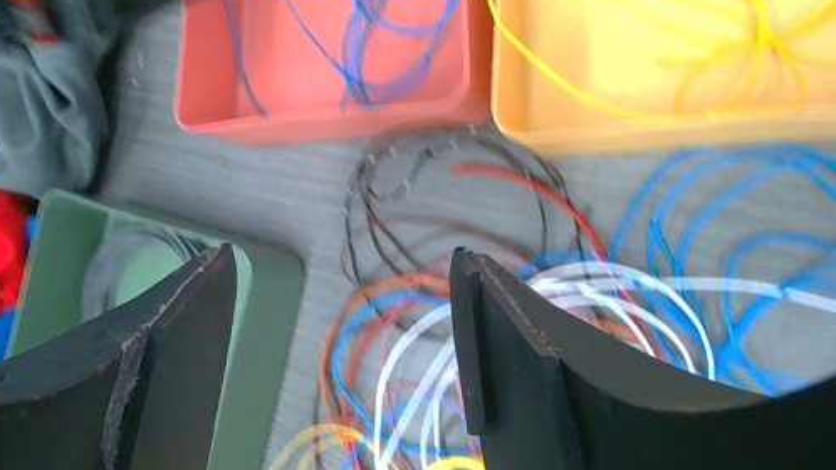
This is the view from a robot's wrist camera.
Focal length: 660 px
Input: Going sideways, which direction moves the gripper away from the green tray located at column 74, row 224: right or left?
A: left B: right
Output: B
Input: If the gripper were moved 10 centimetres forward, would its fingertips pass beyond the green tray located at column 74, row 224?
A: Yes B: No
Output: B
